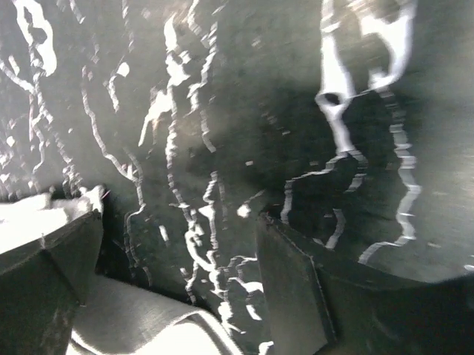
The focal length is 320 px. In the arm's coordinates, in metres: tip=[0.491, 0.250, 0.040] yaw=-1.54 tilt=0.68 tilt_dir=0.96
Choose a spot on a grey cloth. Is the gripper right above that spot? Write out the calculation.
Grey cloth: at (126, 316)
Where the gripper would land: (201, 197)
Gap right in the picture ≈ -0.039 m
Gap up in the picture ≈ -0.088 m
Picture right, in the arm's axes = (cos(yaw), sin(yaw)) = (cos(-1.54), sin(-1.54)) = (0.031, -1.000)
Picture up, in the arm's axes = (-sin(yaw), cos(yaw)) = (1.000, 0.031)
Move = gap right * picture right + gap up * picture up = -0.039 * (0.031, -1.000) + (-0.088) * (1.000, 0.031) = (-0.089, 0.036) m
Goal = tip + move = (0.491, 0.250) + (-0.089, 0.036) = (0.402, 0.286) m
Distance to move = sqrt((-0.089)^2 + 0.036^2) = 0.096 m
Lined up (within 0.02 m)? 0.096 >= 0.02, so no
